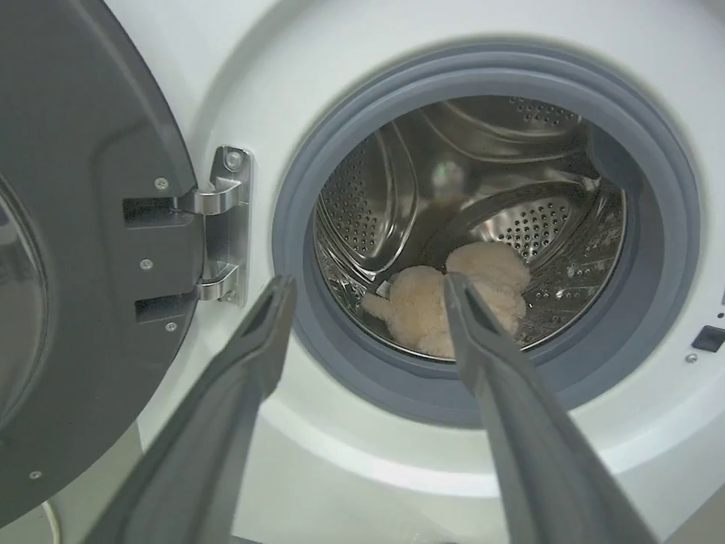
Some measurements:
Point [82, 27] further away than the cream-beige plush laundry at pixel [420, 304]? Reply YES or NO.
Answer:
NO
